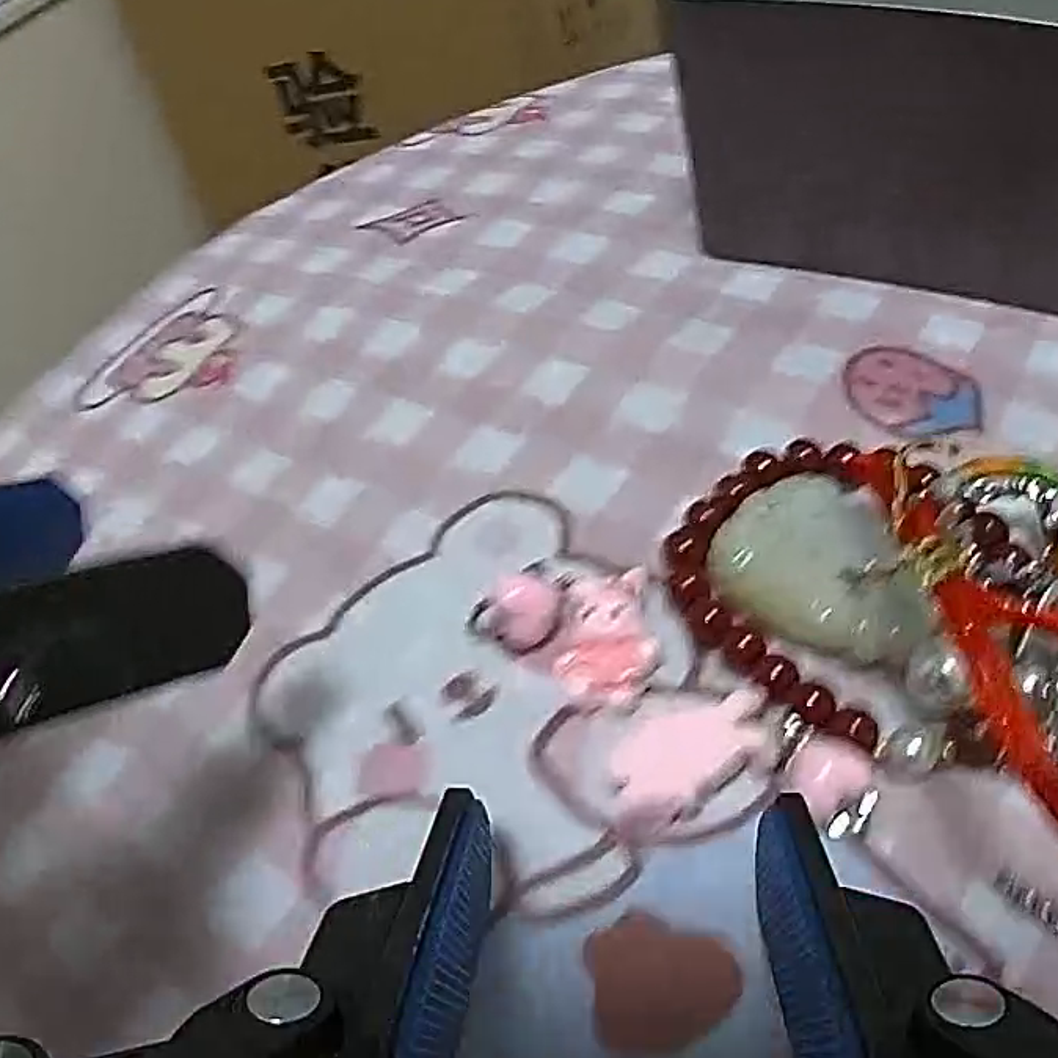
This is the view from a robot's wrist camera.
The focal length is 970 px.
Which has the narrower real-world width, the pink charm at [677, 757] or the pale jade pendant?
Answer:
The pink charm.
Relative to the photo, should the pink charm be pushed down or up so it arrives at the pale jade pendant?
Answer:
Up.
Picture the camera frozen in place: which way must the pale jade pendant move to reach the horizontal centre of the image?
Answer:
Left.
